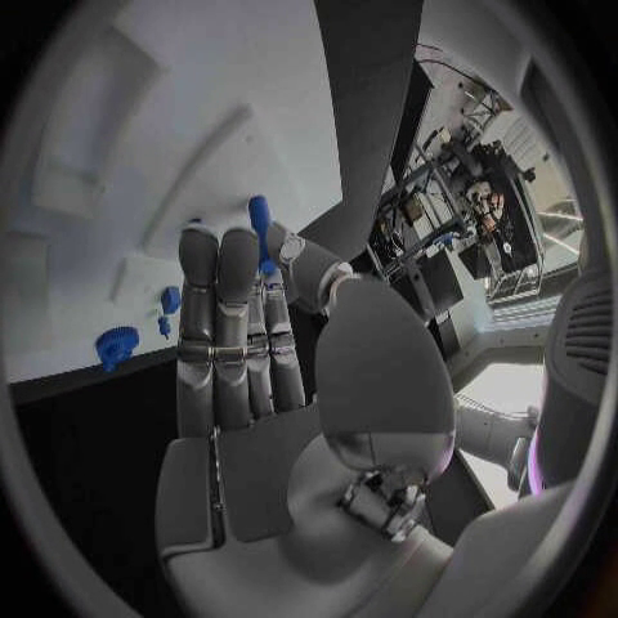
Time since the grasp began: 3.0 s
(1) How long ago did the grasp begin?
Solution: 3.0 s
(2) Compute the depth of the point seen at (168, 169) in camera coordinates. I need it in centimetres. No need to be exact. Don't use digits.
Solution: Seven centimetres.
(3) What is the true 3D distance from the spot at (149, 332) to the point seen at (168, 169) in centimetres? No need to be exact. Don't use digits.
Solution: Twenty-two centimetres.
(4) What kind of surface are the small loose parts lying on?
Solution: They are lying on a pale, whitish tabletop.
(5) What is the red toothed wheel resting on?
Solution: The toothed wheel is blue, on a white surface.
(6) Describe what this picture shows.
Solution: A grey robotic hand holds a blue piece between its fingertips over a pale work surface with a few other blue parts, with lab equipment in the background.
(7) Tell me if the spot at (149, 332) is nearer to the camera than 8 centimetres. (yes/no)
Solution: No.
